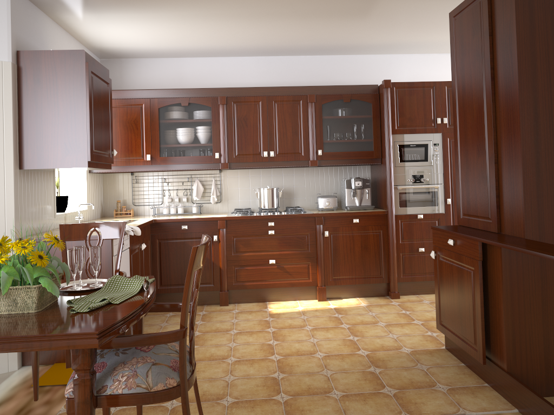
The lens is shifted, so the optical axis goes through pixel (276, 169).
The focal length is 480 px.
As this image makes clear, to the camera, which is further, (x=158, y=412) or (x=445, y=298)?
(x=445, y=298)

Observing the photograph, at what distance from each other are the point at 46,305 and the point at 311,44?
12.2 ft

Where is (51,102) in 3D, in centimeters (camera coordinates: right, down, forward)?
(-148, -44, 313)

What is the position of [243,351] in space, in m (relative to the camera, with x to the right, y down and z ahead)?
(-0.22, 1.21, 3.18)

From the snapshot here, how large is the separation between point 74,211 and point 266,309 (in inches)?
74.1

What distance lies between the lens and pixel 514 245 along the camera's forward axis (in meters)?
2.18

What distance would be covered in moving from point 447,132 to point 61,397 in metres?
3.77

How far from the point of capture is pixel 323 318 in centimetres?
388

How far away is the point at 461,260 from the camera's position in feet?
8.88

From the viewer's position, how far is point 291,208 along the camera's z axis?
457 centimetres

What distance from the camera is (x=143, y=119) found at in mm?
4506

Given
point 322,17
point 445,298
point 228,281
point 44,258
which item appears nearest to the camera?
point 44,258

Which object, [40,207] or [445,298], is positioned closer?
[445,298]

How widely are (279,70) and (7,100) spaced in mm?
2741

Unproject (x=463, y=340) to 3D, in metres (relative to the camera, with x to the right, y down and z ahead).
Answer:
(1.06, 0.98, 2.73)

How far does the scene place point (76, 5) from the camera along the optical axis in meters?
3.46

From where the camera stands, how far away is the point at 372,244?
4.49m

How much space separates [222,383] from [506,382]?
148cm

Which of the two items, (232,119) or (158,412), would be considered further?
(232,119)

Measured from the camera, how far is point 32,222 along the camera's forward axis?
10.8 feet

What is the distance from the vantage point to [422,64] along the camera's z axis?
16.9 ft

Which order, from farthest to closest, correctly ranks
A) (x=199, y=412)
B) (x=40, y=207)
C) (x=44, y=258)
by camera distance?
(x=40, y=207), (x=199, y=412), (x=44, y=258)

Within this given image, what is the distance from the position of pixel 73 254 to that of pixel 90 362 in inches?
22.2
